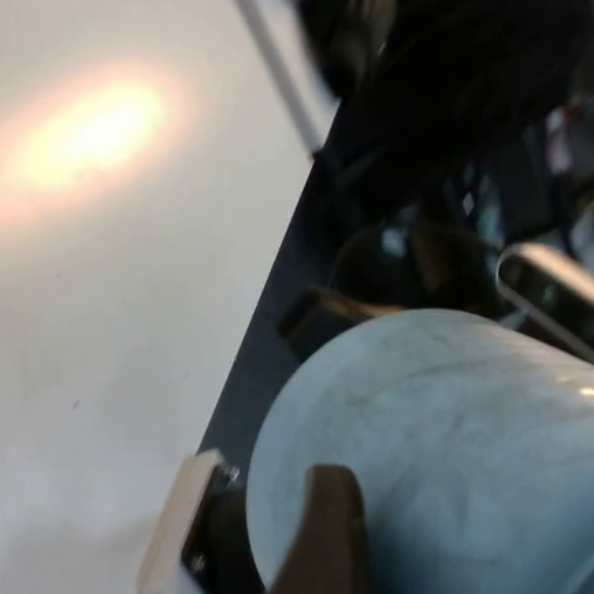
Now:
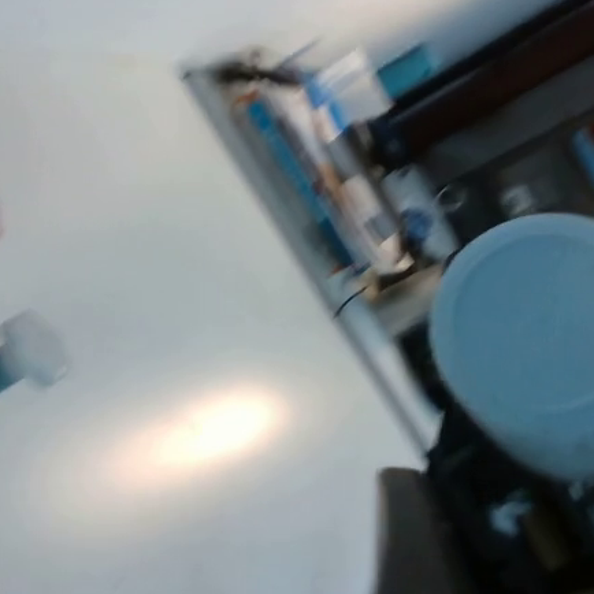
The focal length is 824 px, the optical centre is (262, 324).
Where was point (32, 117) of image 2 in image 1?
out of view
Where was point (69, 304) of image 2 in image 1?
out of view
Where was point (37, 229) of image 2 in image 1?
out of view
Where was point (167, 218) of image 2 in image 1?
out of view
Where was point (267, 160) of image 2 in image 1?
out of view
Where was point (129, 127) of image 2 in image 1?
out of view
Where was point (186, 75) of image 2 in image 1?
out of view
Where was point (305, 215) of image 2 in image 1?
out of view
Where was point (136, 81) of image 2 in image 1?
out of view
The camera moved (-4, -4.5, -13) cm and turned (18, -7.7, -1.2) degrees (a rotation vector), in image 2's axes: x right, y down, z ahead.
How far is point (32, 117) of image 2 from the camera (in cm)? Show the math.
Same point in image 1: out of view, so can't triangulate
Estimated depth ≈ 69.9 cm
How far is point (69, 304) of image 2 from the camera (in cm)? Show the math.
Same point in image 1: out of view, so can't triangulate
Estimated depth ≈ 61.0 cm
